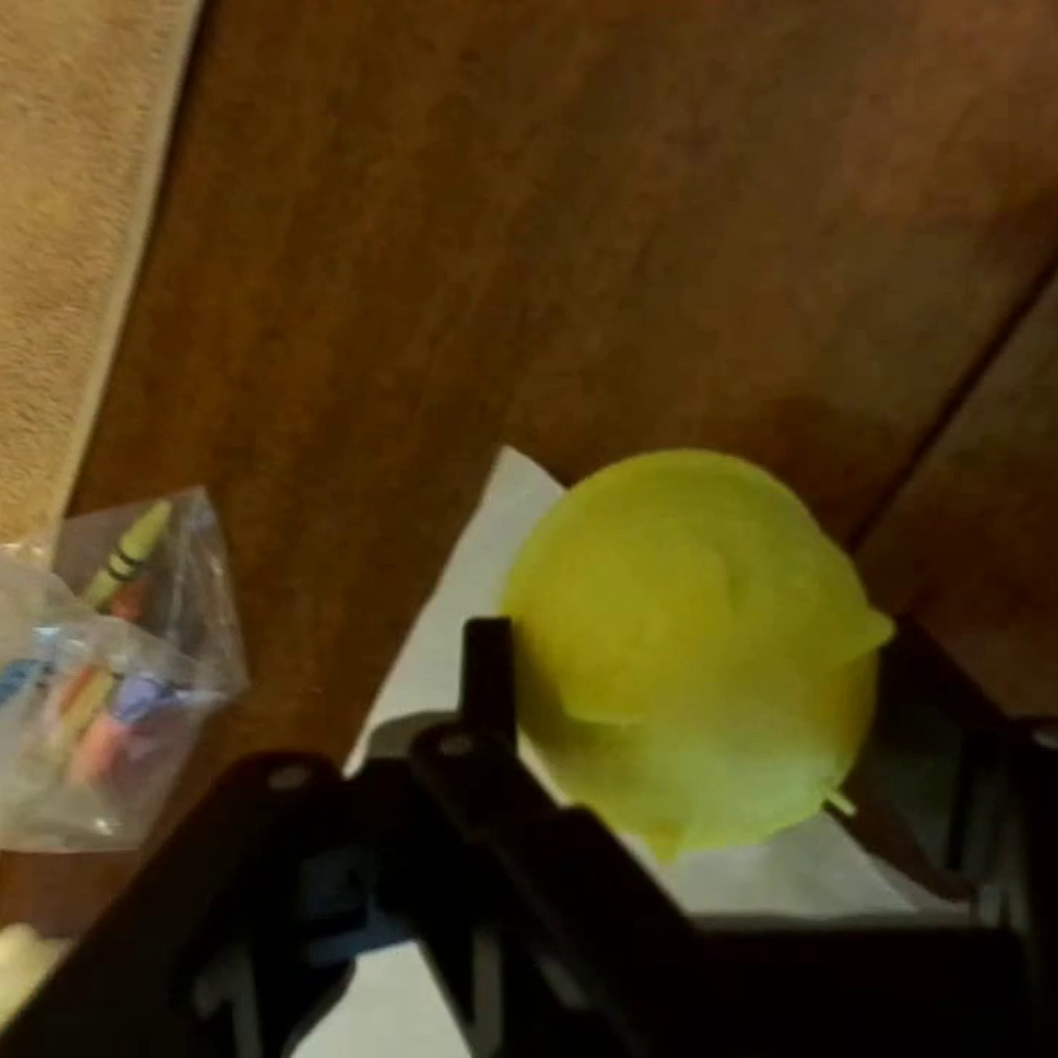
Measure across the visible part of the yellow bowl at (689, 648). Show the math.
True size ≈ 5.7 cm
Edges: (655, 452), (746, 846)
Size in pixels = √((746 − 655)² + (846 − 452)²) = 404 px
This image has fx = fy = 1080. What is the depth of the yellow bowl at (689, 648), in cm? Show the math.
Depth = focal length × true size / size in pixels = 1080 × 5.7 / 404 = 15.2 cm
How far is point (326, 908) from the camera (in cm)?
11.4
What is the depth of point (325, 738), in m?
0.28
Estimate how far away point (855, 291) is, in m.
0.19
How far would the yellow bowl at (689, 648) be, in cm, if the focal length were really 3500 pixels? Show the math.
Depth = focal length × true size / size in pixels = 3500 × 5.7 / 404 = 49.4 cm
